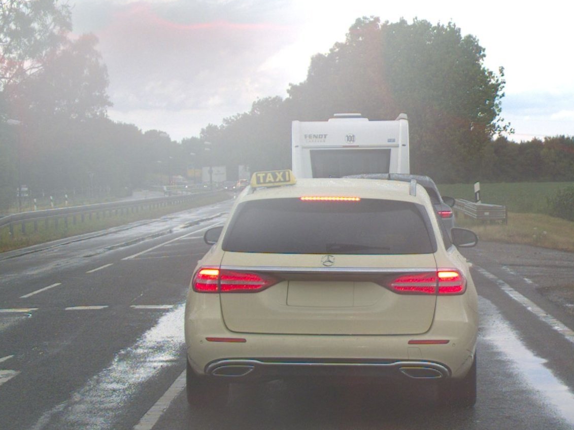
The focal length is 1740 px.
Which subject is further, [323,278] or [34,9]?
[34,9]

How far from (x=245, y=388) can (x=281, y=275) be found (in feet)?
2.23

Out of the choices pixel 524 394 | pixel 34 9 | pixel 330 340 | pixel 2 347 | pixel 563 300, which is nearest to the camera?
pixel 330 340

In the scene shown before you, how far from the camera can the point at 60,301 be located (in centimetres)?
2099

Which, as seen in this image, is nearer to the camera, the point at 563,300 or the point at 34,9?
the point at 563,300

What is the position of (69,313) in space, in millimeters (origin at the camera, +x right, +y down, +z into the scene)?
(-2405, 1077, 19306)

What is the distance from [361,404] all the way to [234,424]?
778 mm

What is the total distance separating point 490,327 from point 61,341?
6.94m

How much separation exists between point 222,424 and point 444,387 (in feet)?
4.30

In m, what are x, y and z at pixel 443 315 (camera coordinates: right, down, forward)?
(0.90, 0.58, 10.01)

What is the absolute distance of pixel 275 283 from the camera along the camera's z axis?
10.0 m

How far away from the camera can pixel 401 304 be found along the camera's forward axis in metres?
10.0

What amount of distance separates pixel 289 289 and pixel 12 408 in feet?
7.44

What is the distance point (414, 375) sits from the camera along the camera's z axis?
32.4ft

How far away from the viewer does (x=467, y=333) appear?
32.8 ft

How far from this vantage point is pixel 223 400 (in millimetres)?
10007

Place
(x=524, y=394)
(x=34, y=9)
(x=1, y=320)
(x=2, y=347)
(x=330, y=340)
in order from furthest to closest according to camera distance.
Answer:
(x=34, y=9)
(x=1, y=320)
(x=2, y=347)
(x=524, y=394)
(x=330, y=340)

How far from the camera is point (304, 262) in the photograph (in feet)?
33.0

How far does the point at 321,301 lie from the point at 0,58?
190 ft

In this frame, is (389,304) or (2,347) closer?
(389,304)

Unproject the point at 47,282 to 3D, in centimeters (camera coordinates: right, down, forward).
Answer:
(-353, 98, 2580)

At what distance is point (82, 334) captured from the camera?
1677 cm

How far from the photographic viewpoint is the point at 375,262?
10054 mm
